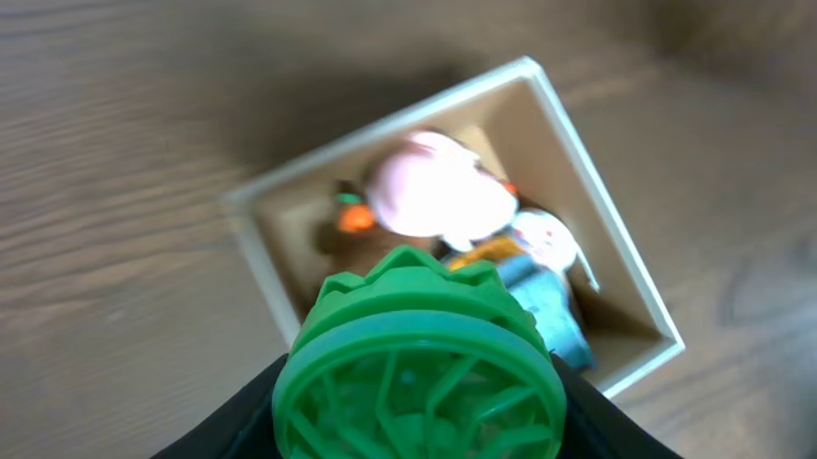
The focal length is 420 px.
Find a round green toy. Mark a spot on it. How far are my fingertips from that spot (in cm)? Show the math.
Where the fingertips would meet: at (407, 376), depth ≈ 9.5 cm
Round green toy: at (418, 380), depth ≈ 7.0 cm
Ahead = object depth − fingertip depth = 7.0 − 9.5 = -2.5 cm
Right of the fingertips ≈ 0.2 cm
Down from the fingertips ≈ -0.8 cm
Straight-line distance = √(ahead² + right² + down²) = √((-2.5)² + 0.2² + (-0.8)²) = 2.6 cm
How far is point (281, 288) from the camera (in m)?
0.205
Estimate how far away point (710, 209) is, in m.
0.361
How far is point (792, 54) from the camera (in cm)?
39.4
